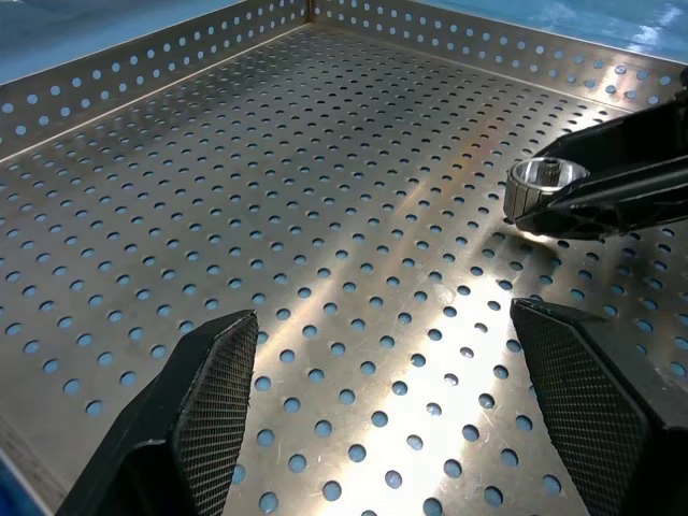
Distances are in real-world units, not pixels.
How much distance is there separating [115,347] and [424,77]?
0.316 metres

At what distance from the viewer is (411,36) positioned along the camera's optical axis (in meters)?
0.397

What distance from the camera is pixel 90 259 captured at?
0.710ft

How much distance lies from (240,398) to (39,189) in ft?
0.789

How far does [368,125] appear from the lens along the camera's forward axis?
30.8 cm

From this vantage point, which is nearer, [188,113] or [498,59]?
[188,113]

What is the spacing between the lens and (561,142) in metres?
0.212

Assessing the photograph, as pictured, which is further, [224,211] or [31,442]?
[224,211]

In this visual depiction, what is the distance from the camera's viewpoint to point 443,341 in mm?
189

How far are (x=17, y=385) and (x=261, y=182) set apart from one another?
0.519 ft

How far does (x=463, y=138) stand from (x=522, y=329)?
226mm

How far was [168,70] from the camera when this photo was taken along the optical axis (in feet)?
1.112

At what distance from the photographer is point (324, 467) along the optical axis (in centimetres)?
15.2

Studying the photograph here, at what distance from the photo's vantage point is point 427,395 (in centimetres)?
17.1

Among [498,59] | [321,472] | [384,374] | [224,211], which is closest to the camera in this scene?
[321,472]

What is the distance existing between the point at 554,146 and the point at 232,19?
0.302 meters

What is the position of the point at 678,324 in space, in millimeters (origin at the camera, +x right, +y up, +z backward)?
(160, -28, -198)

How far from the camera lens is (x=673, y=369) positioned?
0.182 metres

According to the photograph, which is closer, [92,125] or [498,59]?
[92,125]

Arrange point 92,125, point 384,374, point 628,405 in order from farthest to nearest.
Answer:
point 92,125, point 384,374, point 628,405

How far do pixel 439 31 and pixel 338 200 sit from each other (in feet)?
0.776

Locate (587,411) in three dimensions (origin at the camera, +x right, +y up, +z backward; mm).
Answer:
(43, -26, -74)

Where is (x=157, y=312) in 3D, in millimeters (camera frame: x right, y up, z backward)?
(-85, -22, -196)
